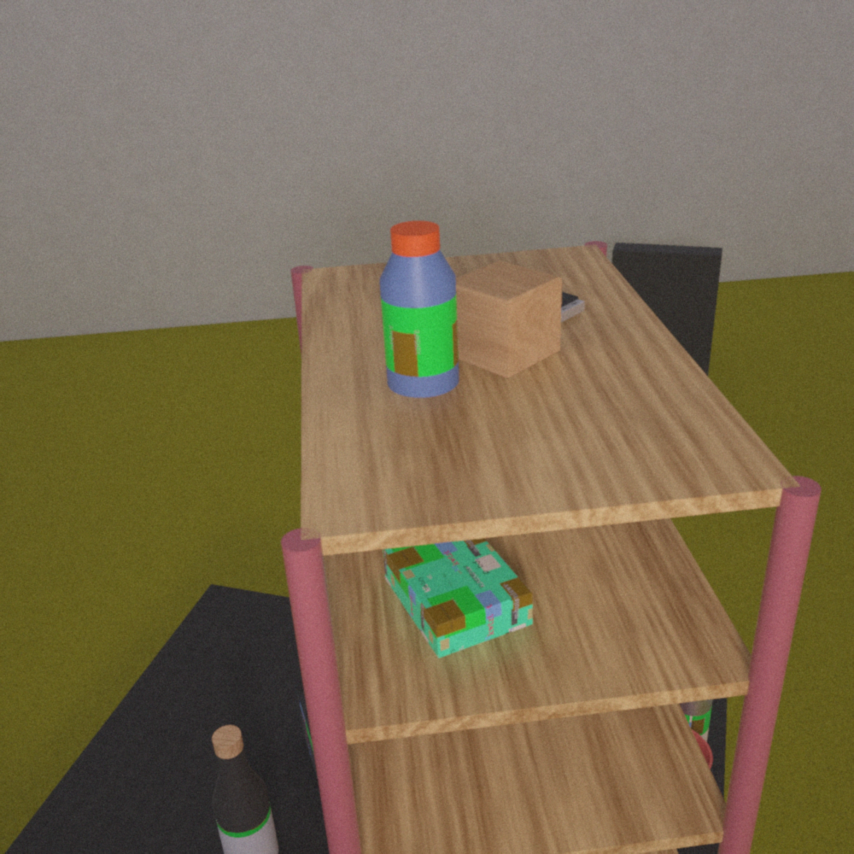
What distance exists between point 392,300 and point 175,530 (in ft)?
7.793

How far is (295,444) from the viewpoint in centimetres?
320.5

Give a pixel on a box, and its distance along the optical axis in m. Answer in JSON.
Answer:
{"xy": [458, 593], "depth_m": 0.601}

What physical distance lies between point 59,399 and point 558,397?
3355mm

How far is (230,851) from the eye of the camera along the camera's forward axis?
103.1cm

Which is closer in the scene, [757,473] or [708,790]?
[757,473]

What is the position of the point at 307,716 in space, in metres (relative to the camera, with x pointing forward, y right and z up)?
(1.199, -0.155, -0.374)

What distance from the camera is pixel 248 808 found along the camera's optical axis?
0.999m

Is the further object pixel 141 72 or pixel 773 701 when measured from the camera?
pixel 141 72

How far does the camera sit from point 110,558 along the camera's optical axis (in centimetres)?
269.0

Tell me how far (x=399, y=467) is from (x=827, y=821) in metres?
1.713

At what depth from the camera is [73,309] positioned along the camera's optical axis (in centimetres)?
406.8

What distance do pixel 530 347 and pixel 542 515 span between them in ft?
0.560

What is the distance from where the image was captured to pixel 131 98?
12.031 feet

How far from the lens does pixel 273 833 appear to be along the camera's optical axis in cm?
105.1

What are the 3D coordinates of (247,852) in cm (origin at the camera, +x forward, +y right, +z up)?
(102.6, -19.8, -46.9)

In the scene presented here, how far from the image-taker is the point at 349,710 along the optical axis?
1.820ft

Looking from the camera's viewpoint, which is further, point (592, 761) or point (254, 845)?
point (254, 845)
